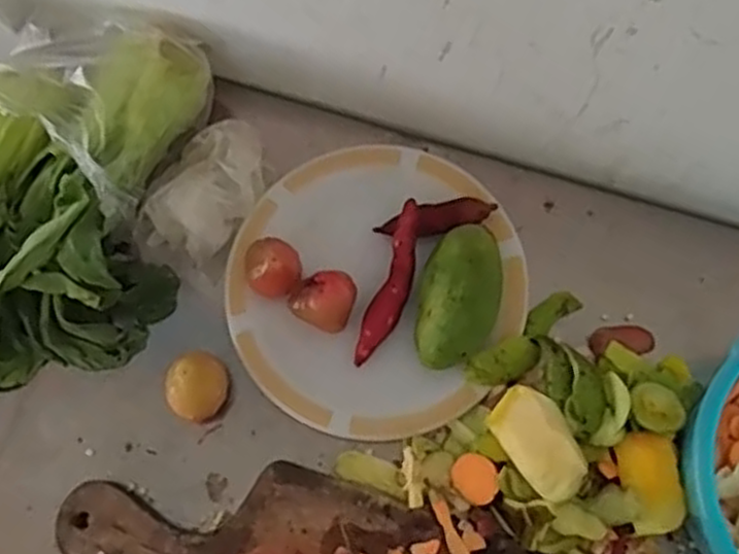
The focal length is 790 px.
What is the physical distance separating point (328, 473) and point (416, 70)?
29.3cm

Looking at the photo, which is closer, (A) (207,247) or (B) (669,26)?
(B) (669,26)

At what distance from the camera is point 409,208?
1.903 ft

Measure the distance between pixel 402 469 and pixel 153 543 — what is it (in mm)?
181

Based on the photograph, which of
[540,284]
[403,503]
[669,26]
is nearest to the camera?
[669,26]

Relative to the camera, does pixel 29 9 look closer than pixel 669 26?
No

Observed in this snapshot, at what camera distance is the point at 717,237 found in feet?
1.982

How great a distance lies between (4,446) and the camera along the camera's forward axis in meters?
0.587

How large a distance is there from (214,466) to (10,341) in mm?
176

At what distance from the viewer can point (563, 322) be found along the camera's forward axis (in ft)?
1.931

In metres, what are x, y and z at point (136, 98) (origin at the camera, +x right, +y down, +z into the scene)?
(-0.171, -0.131, 0.579)

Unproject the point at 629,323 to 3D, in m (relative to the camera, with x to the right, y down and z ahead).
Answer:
(0.192, 0.035, 0.583)

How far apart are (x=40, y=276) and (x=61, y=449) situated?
5.08 inches

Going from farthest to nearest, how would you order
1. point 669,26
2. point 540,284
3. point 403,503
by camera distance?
1. point 540,284
2. point 403,503
3. point 669,26

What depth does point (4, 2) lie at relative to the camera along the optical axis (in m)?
0.604

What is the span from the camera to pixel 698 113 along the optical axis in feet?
1.621

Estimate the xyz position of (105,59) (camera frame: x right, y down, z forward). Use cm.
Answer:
(-19.7, -16.2, 58.8)

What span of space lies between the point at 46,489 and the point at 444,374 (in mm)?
302

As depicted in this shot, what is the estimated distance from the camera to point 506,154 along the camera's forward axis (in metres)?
0.623

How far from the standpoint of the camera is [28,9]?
24.14 inches

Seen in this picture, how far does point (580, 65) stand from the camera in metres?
0.485

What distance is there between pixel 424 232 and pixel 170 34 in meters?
0.238

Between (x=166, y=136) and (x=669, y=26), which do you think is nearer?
(x=669, y=26)
